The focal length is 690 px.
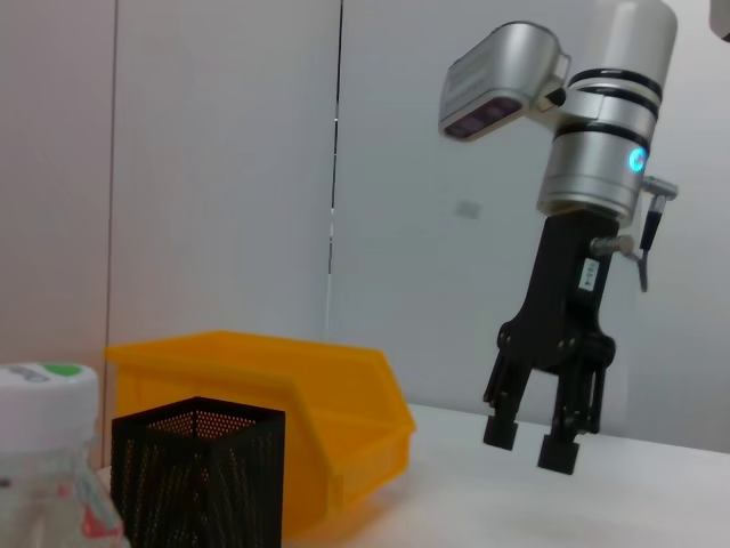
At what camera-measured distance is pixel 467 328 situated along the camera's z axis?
2.922 feet

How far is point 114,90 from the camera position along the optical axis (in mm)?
608

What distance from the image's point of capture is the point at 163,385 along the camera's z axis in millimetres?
529

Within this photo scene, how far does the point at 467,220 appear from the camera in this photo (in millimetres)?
887

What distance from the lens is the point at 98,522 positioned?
193 millimetres

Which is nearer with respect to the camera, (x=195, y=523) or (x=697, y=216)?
(x=195, y=523)

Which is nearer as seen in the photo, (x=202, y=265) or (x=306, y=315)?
(x=202, y=265)

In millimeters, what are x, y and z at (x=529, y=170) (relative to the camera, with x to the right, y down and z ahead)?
(212, -130, 855)

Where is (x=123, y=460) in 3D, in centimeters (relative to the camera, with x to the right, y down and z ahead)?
(-12.8, 10.1, 38.5)

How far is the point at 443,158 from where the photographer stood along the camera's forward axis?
897mm

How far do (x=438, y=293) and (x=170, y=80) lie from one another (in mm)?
426

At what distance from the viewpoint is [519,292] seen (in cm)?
86.3

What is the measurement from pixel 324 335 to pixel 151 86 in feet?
1.448

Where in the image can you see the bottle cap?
[46, 389]

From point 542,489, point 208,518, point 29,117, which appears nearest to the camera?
point 208,518

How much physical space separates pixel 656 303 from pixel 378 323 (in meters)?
0.881

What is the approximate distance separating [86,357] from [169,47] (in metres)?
0.300

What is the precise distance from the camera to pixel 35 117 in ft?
1.763
